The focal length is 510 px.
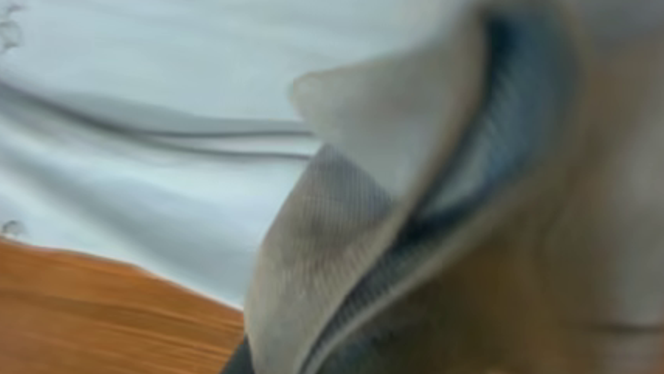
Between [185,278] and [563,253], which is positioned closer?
[563,253]

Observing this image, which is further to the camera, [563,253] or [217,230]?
[217,230]

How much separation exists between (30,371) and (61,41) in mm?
235

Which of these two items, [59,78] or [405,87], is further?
[59,78]

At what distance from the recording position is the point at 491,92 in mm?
188

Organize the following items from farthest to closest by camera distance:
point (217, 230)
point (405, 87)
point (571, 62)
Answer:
point (217, 230) > point (405, 87) > point (571, 62)

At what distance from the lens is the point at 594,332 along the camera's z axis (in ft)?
0.680

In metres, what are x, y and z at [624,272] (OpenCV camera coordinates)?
(0.109, 0.032, 0.198)

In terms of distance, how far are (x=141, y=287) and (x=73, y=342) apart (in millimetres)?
80

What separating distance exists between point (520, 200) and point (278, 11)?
0.126 meters

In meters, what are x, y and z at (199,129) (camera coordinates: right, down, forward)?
(-0.066, -0.029, 0.245)

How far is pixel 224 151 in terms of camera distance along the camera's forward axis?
0.799 feet

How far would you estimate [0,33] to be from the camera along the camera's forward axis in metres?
0.269

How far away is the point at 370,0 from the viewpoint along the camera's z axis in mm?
204

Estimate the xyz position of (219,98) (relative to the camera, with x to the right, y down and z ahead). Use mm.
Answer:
(-54, -42, 237)

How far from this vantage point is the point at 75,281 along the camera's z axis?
11.86 inches

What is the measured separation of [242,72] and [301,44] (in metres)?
0.032

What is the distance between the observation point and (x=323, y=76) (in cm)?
21.8

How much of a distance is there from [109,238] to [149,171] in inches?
2.13

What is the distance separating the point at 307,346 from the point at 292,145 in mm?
155

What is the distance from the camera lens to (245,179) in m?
0.244

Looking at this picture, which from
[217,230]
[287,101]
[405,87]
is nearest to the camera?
[405,87]

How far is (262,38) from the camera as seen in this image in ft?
0.730
